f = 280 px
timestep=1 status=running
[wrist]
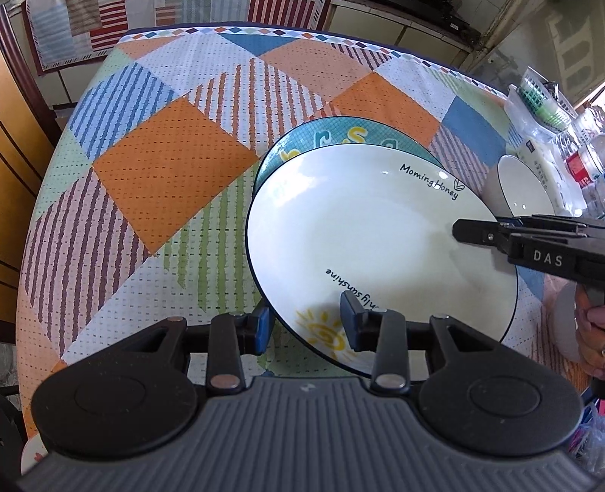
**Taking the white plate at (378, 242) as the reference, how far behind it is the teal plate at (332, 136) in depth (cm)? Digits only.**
6.6

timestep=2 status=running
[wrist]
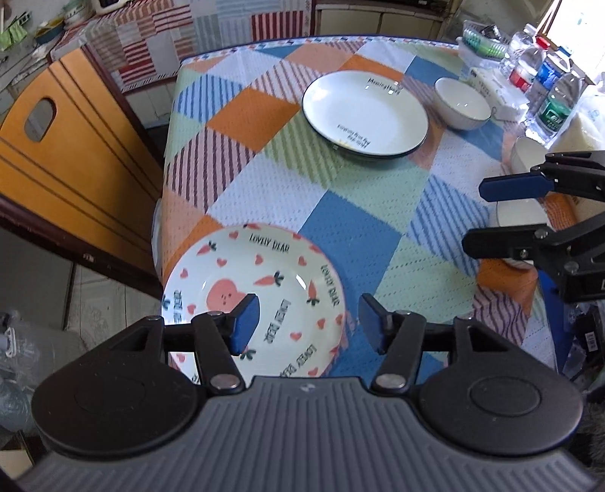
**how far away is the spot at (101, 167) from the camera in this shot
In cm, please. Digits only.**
44.8

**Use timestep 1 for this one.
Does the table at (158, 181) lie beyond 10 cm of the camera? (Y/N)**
Y

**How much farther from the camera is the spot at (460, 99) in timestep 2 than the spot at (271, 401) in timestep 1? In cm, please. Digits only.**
37.8

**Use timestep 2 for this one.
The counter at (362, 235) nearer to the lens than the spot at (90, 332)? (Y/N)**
Y

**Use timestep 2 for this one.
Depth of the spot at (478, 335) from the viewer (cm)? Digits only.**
7.7

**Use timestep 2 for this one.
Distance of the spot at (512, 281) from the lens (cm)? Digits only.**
31.9

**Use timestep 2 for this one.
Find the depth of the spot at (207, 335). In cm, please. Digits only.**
8.3

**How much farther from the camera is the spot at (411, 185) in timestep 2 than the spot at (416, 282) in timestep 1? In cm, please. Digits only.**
21.1

